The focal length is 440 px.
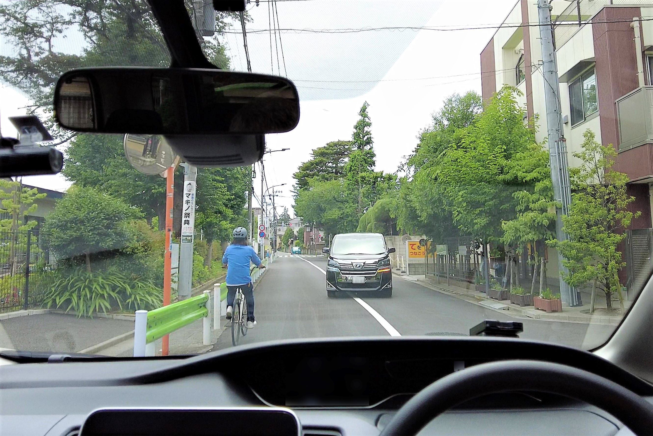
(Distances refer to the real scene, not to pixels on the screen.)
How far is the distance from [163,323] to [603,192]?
4.23 metres

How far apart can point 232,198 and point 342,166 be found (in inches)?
48.6

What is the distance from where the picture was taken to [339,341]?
2102mm

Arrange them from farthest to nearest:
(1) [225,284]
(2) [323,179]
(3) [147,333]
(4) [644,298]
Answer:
(1) [225,284] → (2) [323,179] → (3) [147,333] → (4) [644,298]

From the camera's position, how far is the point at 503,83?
17.4ft

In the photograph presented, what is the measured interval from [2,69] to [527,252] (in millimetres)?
4832

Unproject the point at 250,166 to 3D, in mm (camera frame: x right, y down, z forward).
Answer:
(-485, -328, 2854)

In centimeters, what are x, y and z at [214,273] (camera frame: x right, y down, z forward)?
(-152, 75, 607)

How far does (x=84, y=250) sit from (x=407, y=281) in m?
5.23

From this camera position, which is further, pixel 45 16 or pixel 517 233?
pixel 517 233

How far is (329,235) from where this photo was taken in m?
16.4

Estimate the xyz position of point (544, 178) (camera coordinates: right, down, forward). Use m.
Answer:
(2.75, -0.49, 5.59)

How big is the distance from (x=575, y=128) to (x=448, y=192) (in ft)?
6.02

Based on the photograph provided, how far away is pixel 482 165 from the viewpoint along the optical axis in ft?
19.2

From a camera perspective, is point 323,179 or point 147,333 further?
point 323,179

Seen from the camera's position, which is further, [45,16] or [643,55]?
[643,55]

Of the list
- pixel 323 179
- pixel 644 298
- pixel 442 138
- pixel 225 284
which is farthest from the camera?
pixel 442 138

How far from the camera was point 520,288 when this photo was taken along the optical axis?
4.41 meters

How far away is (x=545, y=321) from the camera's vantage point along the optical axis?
364 cm

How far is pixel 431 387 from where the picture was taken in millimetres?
1019

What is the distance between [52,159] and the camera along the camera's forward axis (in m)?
2.01

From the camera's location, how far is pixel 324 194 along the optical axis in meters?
7.69

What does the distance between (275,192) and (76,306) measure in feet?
15.6
